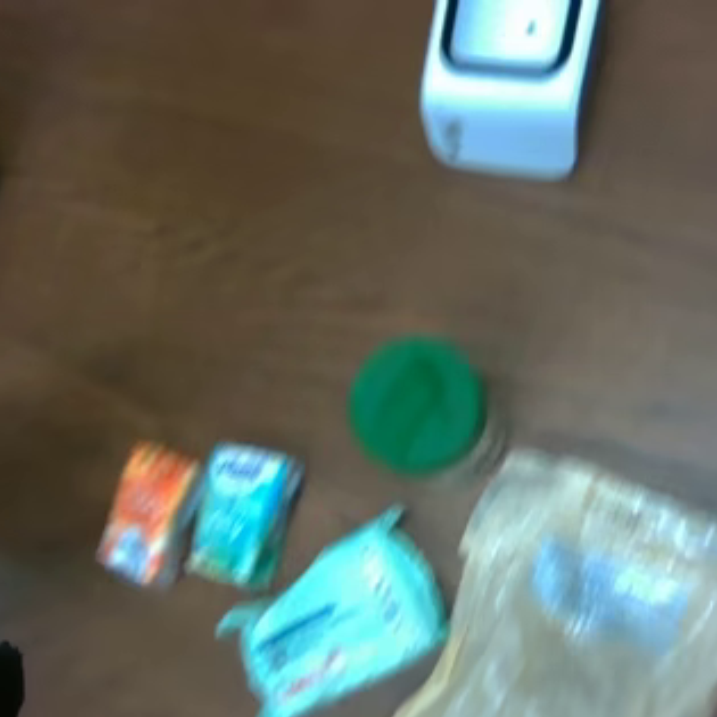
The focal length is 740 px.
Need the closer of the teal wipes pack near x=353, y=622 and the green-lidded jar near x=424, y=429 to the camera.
the green-lidded jar
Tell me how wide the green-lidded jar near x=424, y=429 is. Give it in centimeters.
6.8 cm
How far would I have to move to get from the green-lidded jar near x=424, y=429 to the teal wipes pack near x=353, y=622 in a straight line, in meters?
0.125 m
